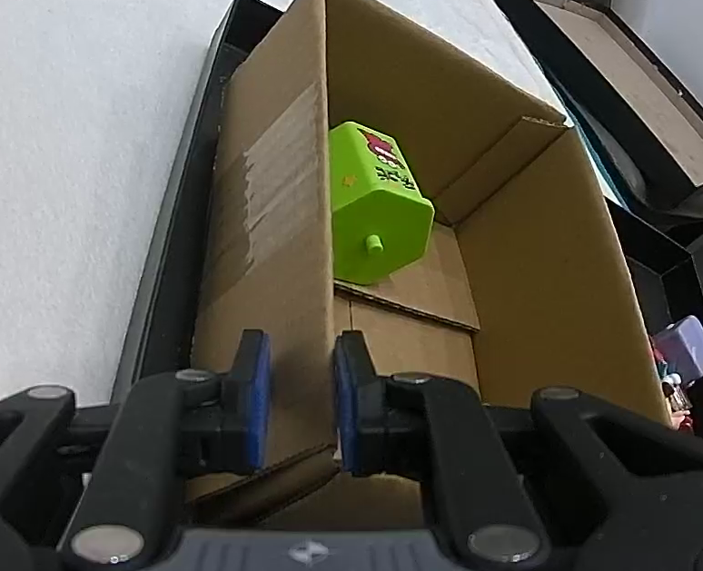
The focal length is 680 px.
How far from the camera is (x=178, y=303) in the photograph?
8.86 inches

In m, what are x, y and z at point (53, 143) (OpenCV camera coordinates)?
(-0.125, -0.057, 0.261)

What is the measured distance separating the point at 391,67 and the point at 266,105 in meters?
0.077

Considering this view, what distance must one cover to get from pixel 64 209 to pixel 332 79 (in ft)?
0.412

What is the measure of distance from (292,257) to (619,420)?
4.22 inches

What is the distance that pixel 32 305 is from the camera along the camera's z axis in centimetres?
22.2

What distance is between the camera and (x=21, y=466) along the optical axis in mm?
72

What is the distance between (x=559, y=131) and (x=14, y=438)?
0.296 meters

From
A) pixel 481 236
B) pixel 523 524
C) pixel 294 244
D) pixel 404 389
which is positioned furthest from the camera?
pixel 481 236

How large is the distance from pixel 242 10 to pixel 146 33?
5.3 centimetres

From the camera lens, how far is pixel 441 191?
0.345 metres

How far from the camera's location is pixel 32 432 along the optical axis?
79 mm

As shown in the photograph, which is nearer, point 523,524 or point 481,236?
point 523,524

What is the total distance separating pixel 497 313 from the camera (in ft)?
1.063

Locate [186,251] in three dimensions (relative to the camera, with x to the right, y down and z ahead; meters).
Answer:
(-0.058, -0.011, 0.236)

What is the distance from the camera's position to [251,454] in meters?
0.107

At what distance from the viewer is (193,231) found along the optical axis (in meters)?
0.242

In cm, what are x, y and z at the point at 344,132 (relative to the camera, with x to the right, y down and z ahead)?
(-0.3, -6.3, 27.6)

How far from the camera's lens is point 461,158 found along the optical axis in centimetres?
32.7

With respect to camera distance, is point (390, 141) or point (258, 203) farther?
point (390, 141)

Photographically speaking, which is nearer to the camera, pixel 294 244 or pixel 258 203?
pixel 294 244

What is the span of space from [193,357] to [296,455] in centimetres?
7.8

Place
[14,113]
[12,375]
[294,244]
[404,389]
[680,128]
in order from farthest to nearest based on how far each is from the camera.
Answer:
1. [680,128]
2. [14,113]
3. [12,375]
4. [294,244]
5. [404,389]
